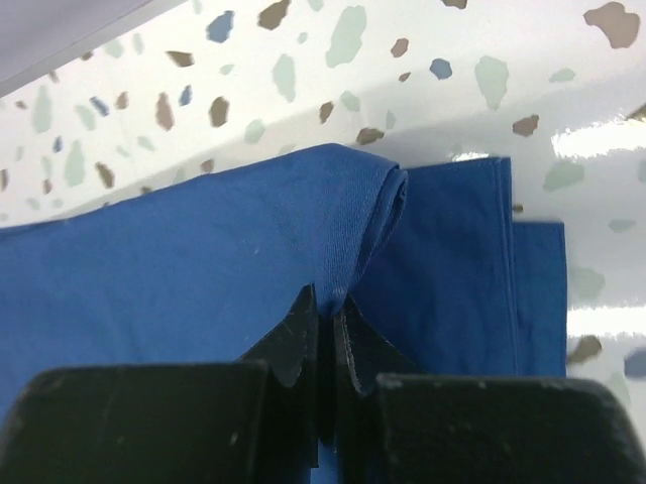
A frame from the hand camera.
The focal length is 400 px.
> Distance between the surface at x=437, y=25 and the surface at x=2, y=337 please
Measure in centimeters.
That's roughly 39 centimeters.
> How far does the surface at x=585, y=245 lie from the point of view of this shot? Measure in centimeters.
I'd say 16 centimeters.
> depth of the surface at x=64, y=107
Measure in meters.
Around 0.26 meters.
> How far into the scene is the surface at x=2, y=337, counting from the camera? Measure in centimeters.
32 centimeters, roughly.
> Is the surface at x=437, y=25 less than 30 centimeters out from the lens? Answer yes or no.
yes
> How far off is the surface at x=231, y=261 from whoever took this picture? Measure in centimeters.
The depth is 22 centimeters.
